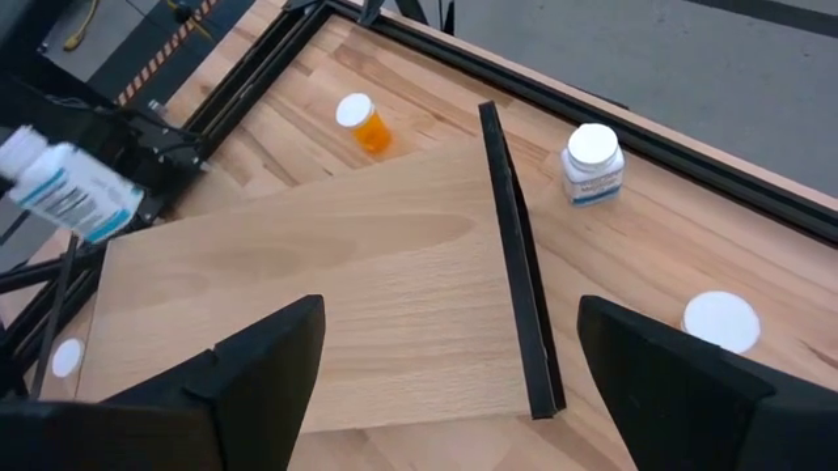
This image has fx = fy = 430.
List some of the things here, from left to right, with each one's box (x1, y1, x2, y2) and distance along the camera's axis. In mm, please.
white round lid: [52, 339, 84, 378]; 511 mm
wooden board: [79, 140, 529, 432]; 307 mm
wooden board: [169, 0, 838, 471]; 386 mm
white round lid: [335, 93, 374, 128]; 486 mm
orange pill bottle: [335, 93, 392, 153]; 484 mm
white round lid: [567, 123, 618, 167]; 356 mm
white round lid: [682, 292, 761, 353]; 295 mm

